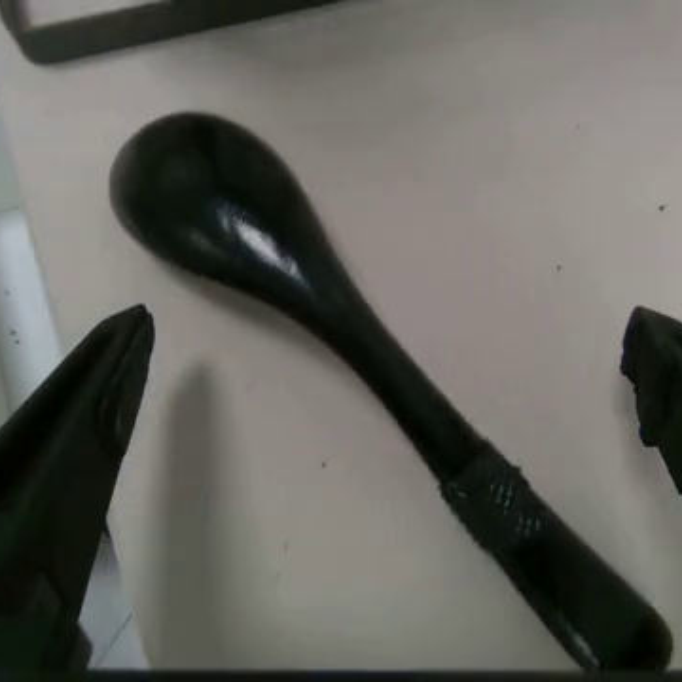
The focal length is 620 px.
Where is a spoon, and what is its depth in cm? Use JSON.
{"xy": [211, 207], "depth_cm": 13.0}
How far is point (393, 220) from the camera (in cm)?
15.6
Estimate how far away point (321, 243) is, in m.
0.13
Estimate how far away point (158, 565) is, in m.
0.13
